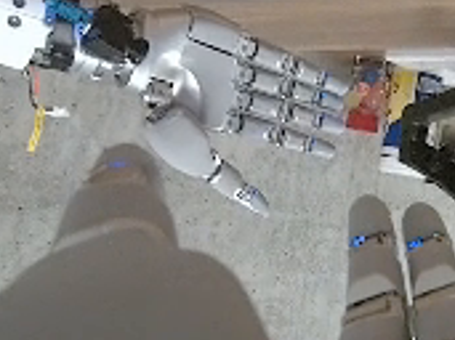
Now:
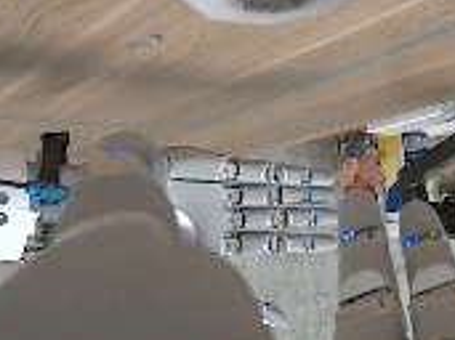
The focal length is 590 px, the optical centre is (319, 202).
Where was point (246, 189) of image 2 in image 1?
[259, 73]
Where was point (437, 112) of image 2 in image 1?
out of view
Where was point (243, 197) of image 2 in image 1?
[255, 80]
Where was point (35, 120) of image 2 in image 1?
out of view
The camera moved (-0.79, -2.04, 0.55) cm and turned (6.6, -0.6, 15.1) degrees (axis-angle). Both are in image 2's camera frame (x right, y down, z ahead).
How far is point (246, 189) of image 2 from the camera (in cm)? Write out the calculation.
Same point in image 1: (259, 73)
Lens distortion: small, but non-square pixels can throw off triangulation
Depth by eye ≈ 52.8 cm
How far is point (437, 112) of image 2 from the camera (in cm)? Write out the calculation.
Same point in image 1: out of view, so can't triangulate
Depth by eye ≈ 86.9 cm
